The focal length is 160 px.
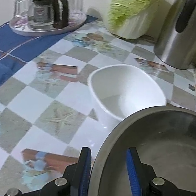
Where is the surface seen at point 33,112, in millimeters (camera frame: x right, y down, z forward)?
(-107, 22, 249)

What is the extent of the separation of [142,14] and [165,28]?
0.243ft

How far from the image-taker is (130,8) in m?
0.370

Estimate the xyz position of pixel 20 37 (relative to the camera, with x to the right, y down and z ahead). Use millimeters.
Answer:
(-230, -183, 408)

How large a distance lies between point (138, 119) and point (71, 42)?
1.101ft

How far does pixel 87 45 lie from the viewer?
0.407m

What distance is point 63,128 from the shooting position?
23.8cm

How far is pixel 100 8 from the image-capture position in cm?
54.4

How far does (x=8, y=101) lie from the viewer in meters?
0.255

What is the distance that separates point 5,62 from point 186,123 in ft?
1.235

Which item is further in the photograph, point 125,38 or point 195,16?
point 125,38

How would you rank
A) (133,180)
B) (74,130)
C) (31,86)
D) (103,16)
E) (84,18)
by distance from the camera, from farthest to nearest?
1. (103,16)
2. (84,18)
3. (31,86)
4. (74,130)
5. (133,180)

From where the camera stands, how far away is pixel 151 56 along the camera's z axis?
43.1 centimetres

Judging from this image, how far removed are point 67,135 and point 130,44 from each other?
34.2cm

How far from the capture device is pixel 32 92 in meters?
0.275

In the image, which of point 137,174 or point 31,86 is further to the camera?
point 31,86

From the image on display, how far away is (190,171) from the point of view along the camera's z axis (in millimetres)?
139
